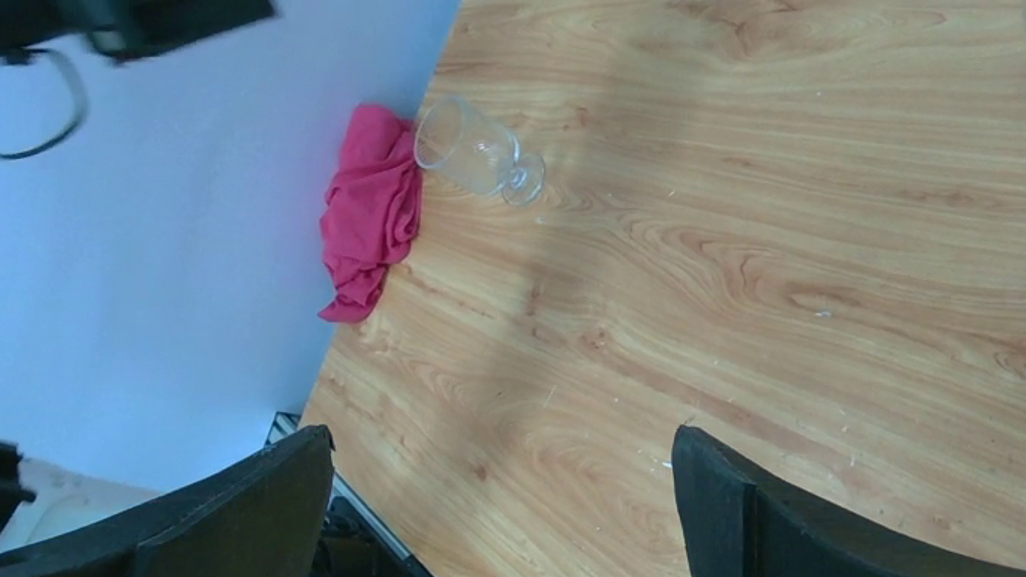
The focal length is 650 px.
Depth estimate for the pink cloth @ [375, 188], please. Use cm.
76.6 centimetres
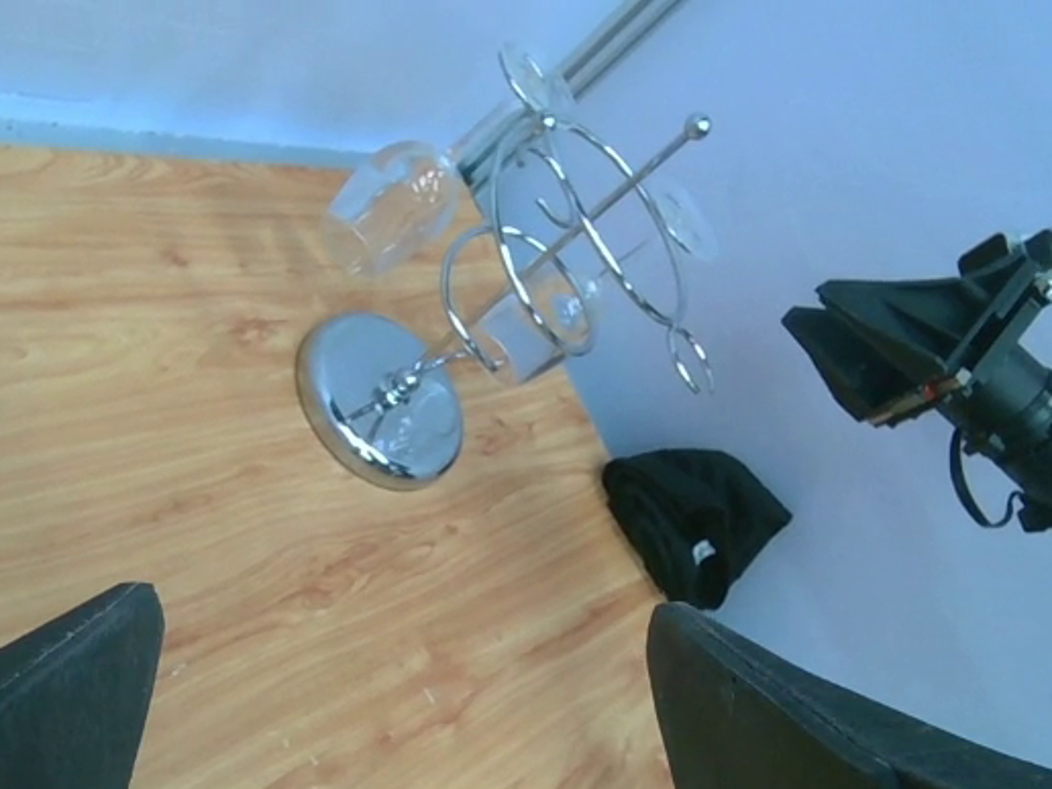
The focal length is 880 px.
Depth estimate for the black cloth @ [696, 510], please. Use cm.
78.8 centimetres
